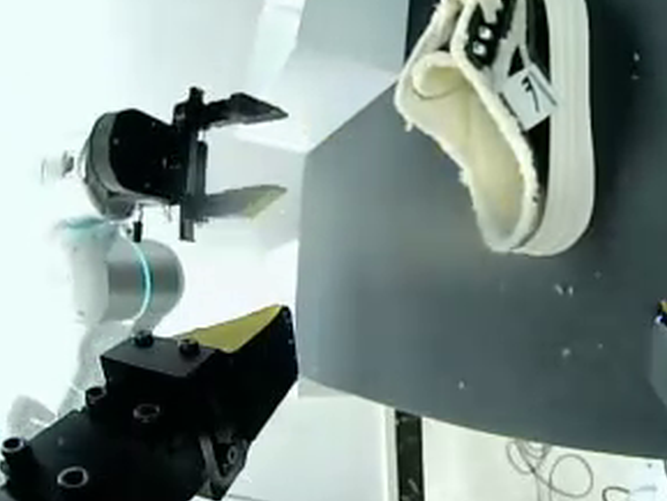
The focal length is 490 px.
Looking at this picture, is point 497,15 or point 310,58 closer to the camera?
point 497,15

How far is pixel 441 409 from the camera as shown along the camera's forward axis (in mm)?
427

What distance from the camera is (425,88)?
0.319 metres

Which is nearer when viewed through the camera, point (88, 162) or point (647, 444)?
point (647, 444)

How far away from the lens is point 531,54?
0.911 feet

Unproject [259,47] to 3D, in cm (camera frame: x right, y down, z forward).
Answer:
(-15.6, -37.4, 87.3)

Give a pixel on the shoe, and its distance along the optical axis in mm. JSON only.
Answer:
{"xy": [508, 91], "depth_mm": 273}

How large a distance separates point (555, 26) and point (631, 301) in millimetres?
189

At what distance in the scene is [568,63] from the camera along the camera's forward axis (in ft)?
0.904

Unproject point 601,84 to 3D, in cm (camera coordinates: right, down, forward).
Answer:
(17.4, -10.7, 27.2)

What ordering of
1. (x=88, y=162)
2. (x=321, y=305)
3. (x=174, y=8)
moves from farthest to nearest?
(x=174, y=8) > (x=321, y=305) > (x=88, y=162)

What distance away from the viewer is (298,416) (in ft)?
5.868

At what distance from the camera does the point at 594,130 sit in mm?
278

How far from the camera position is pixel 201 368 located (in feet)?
0.276

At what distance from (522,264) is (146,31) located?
1.753 metres

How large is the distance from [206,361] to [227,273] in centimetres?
169.0

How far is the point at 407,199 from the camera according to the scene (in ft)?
1.696
